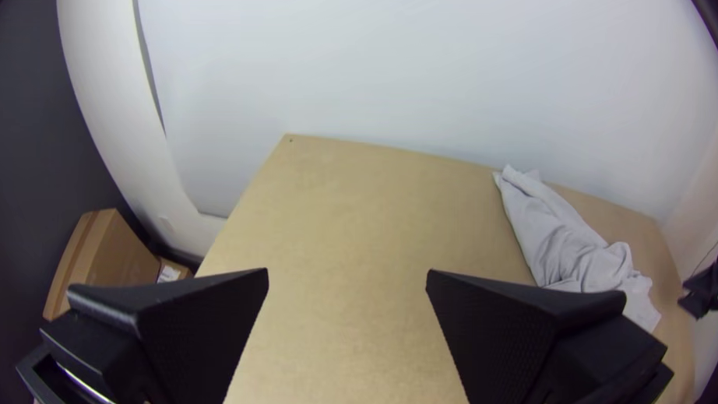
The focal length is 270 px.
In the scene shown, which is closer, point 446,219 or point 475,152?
point 446,219

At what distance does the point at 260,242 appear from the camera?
369mm

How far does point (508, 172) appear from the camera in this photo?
48.5 centimetres

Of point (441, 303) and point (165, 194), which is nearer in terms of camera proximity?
point (441, 303)

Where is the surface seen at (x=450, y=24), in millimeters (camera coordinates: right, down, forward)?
(165, -313, 379)

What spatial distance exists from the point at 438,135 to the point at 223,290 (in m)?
0.545

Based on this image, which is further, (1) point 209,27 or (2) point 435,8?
(1) point 209,27

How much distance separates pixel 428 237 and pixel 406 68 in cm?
30.9

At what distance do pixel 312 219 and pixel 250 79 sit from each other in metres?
0.345

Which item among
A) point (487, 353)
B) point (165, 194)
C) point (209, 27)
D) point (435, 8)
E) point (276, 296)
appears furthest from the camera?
point (165, 194)

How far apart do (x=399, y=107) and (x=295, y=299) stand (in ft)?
1.319

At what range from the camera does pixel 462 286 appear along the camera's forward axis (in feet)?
0.263

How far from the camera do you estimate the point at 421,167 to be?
20.51 inches

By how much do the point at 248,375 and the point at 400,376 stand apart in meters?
0.169

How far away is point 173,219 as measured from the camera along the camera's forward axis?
95.0 cm

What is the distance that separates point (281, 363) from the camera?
0.252 meters

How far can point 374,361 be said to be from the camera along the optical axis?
264 mm

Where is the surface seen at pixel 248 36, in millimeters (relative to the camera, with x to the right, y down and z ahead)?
(-219, -335, 434)

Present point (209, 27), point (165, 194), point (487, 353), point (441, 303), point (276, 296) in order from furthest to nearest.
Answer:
point (165, 194)
point (209, 27)
point (276, 296)
point (441, 303)
point (487, 353)

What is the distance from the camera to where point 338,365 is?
0.846ft

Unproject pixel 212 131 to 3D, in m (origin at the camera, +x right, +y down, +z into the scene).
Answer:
(-0.375, -0.184, 0.607)

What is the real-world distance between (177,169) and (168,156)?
0.055 m

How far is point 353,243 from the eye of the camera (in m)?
0.383
